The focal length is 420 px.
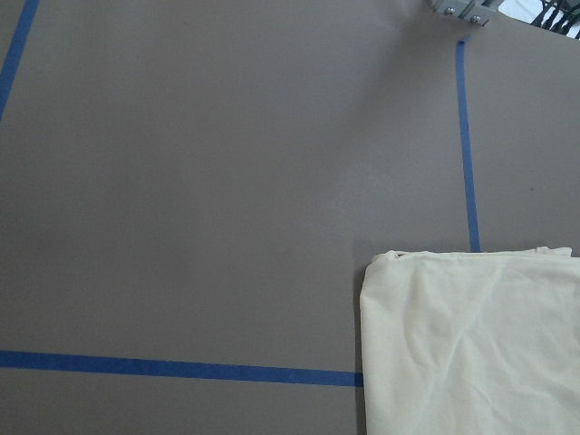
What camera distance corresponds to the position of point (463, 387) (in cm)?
33.2

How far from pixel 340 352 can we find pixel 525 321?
0.573 feet

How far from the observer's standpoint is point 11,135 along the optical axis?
300 mm

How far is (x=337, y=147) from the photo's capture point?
1.211ft

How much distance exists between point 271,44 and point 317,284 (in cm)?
21.9

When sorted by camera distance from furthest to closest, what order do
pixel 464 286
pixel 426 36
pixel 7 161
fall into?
1. pixel 426 36
2. pixel 464 286
3. pixel 7 161

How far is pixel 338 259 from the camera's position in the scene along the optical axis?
0.338 metres

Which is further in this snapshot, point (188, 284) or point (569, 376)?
point (569, 376)

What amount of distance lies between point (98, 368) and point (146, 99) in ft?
0.665

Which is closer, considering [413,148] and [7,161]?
[7,161]

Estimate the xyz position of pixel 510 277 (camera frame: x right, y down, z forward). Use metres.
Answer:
(0.196, 0.051, 0.375)

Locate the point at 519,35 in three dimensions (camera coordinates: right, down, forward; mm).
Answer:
(261, -209, 477)

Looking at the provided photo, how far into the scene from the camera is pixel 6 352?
0.857 ft

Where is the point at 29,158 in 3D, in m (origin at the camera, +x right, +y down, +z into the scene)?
(-0.186, -0.044, 0.299)

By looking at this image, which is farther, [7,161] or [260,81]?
[260,81]

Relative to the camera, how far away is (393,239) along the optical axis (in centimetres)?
35.7

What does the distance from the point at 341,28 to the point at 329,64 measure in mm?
47

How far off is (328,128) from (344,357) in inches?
7.59

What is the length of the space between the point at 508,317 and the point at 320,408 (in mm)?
185

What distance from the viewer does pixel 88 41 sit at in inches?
13.28

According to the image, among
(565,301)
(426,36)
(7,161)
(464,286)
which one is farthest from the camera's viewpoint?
(426,36)

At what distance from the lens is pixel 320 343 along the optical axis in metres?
0.314

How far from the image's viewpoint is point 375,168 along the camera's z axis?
373 mm
